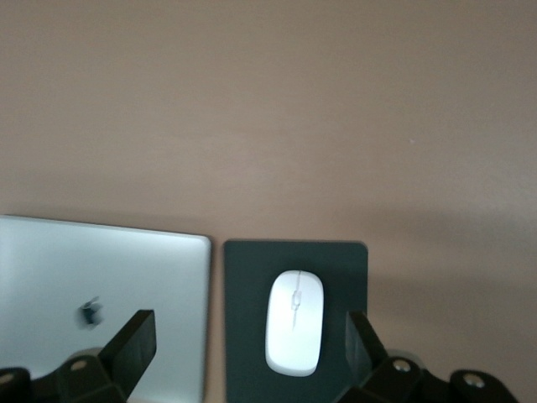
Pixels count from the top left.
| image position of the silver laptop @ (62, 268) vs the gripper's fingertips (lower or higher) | higher |
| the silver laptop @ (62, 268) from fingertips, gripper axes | left 25.3 centimetres; down 3.9 centimetres; forward 24.0 centimetres |
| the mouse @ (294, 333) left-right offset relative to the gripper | right 3.5 centimetres |
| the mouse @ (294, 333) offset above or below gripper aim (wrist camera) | down 9.2 centimetres |
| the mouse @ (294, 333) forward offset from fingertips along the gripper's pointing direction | 17.7 centimetres |
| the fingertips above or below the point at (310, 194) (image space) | below |
